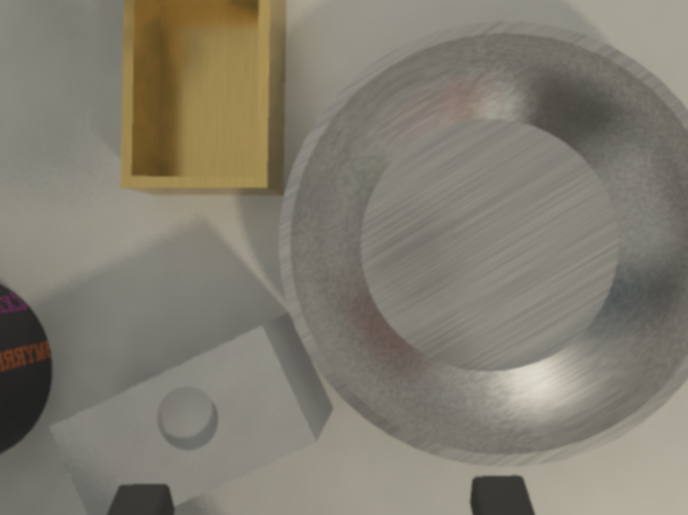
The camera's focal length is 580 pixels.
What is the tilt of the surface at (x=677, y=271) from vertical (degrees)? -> roughly 38 degrees
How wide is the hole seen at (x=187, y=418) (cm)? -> roughly 2.1 cm
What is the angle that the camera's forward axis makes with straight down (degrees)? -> roughly 7 degrees
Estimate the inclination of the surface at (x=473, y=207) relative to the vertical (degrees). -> roughly 90 degrees
